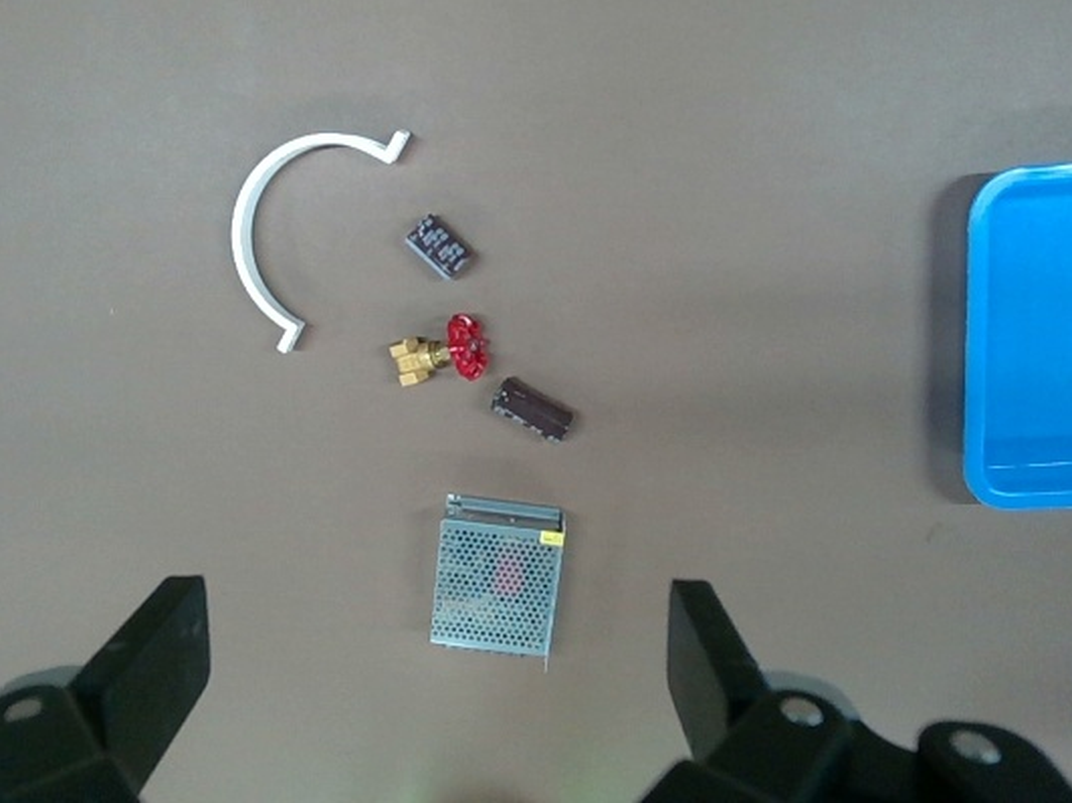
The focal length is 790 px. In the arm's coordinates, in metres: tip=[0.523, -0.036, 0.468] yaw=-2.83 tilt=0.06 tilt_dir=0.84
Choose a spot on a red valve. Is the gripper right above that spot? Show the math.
Red valve: pixel (469, 354)
Spot straight below the gripper: (505, 334)
Offset right in the image: about -0.026 m
Offset up in the image: about -0.009 m
Image right, in the arm's axes = (cos(yaw), sin(yaw)) = (cos(-2.83), sin(-2.83)) = (-0.952, -0.307)
Image up, in the arm's axes = (-sin(yaw), cos(yaw)) = (0.307, -0.952)
Move = offset right * image right + offset up * image up = -0.026 * (-0.952, -0.307) + (-0.009) * (0.307, -0.952) = (0.022, 0.017) m
Target = tip + move = (0.523, -0.036) + (0.022, 0.017) = (0.545, -0.019) m
Length of the move = sqrt(0.022^2 + 0.017^2) = 0.028 m
Lined up (within 0.02 m)? 0.028 >= 0.02, so no
